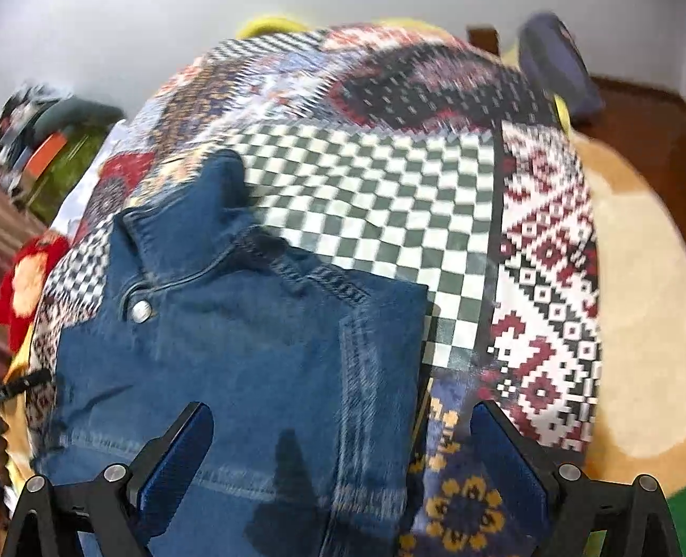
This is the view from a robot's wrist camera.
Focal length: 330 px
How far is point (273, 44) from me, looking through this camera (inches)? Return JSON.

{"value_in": 19.2}

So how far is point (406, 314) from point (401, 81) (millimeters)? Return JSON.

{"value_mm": 294}

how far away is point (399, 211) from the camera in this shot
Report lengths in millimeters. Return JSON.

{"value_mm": 226}

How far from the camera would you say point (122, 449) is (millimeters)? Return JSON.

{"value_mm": 188}

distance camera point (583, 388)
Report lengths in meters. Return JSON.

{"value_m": 0.127}

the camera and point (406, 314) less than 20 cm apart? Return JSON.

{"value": true}

